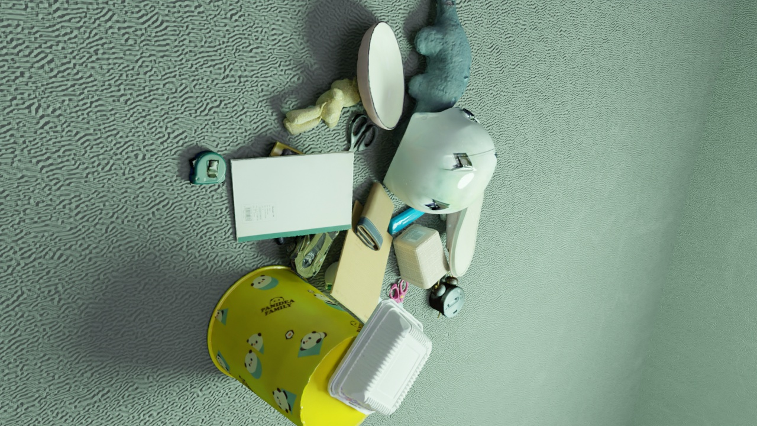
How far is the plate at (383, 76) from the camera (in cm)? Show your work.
Endpoints: (379, 21), (386, 130)
Real size ≈ 19.9 cm
Size in the image = √((386 - 379)² + (130 - 21)²) = 109 px
Focal length ≈ 540 px
Distance = focal length · real size / size in the image = 540 · 19.9 / 109 = 98.6 cm
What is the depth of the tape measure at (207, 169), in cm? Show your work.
Endpoints: (190, 168), (226, 168)
Real size ≈ 5.7 cm
Size in the image = 226 - 190 = 36 px
Distance = focal length · real size / size in the image = 540 · 5.7 / 36 = 85.5 cm
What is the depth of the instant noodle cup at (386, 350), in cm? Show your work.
Endpoints: (412, 315), (354, 408)
Real size ≈ 17.2 cm
Size in the image = √((412 - 354)² + (408 - 315)²) = 110 px
Distance = focal length · real size / size in the image = 540 · 17.2 / 110 = 84.4 cm
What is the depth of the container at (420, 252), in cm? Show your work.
Endpoints: (412, 224), (428, 288)
Real size ≈ 14.9 cm
Size in the image = √((428 - 412)² + (288 - 224)²) = 66 px
Distance = focal length · real size / size in the image = 540 · 14.9 / 66 = 121.9 cm
